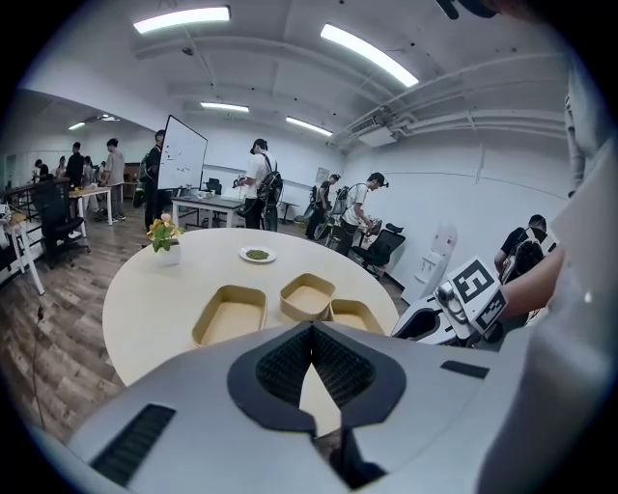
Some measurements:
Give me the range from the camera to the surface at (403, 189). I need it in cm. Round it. 245 cm
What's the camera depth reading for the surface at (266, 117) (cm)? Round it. 328 cm
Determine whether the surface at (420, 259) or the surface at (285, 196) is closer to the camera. The surface at (420, 259)
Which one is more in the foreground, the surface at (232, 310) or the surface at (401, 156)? The surface at (232, 310)
